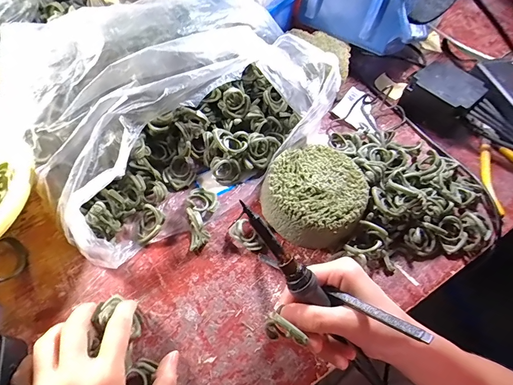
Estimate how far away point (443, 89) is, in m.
0.426
